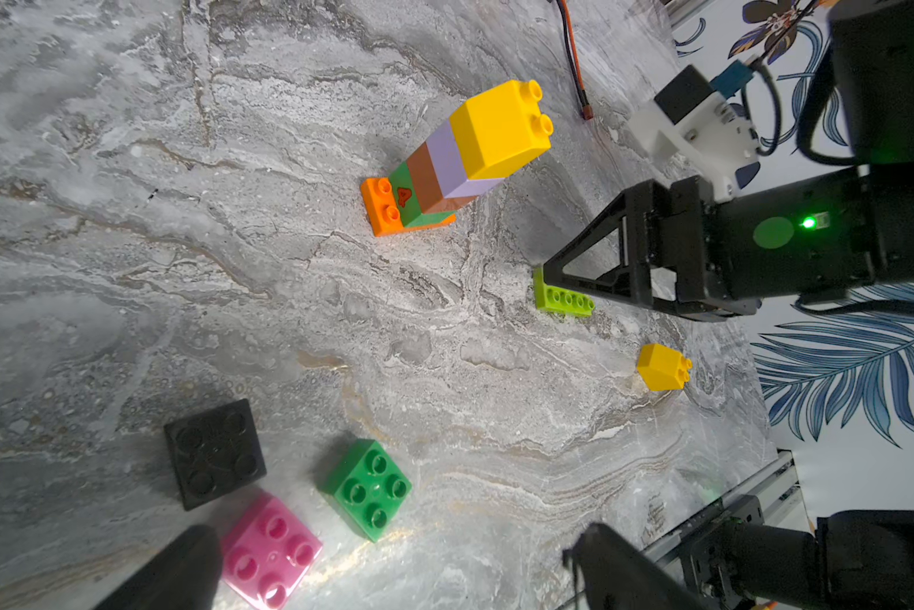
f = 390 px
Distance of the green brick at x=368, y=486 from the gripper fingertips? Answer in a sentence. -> The straight-line distance between the gripper tips and the green brick at x=368, y=486 is 3.7 inches.
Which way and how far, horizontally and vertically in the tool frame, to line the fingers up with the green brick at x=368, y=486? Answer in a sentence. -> In the tool frame, pointing the fingers straight at the green brick at x=368, y=486 calls for a shift of 0.6 inches left and 2.3 inches down.
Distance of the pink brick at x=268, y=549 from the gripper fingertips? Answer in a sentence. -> The straight-line distance between the gripper tips and the pink brick at x=268, y=549 is 3.6 inches.
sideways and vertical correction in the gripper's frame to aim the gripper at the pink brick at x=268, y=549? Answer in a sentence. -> The alignment correction needed for the pink brick at x=268, y=549 in gripper coordinates is 2.1 inches left and 2.4 inches down.
